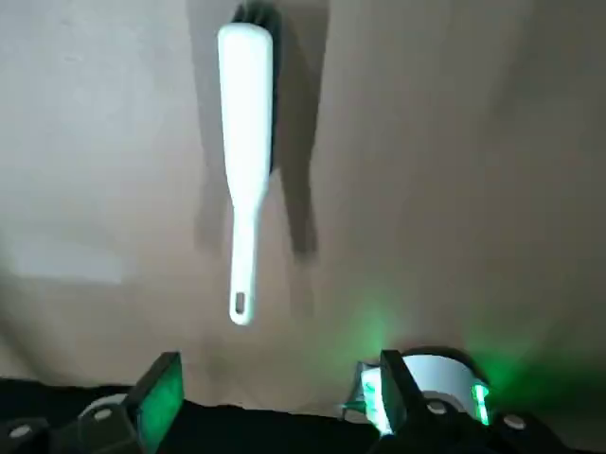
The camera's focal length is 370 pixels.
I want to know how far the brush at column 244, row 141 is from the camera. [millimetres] 293 millimetres.
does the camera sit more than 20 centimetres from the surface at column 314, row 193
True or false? True.
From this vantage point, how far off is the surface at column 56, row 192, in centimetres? 40.9 centimetres.
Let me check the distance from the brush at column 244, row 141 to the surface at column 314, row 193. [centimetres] 10.8 centimetres.
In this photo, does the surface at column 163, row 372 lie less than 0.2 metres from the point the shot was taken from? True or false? True.
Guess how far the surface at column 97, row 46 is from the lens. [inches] 12.1 inches.
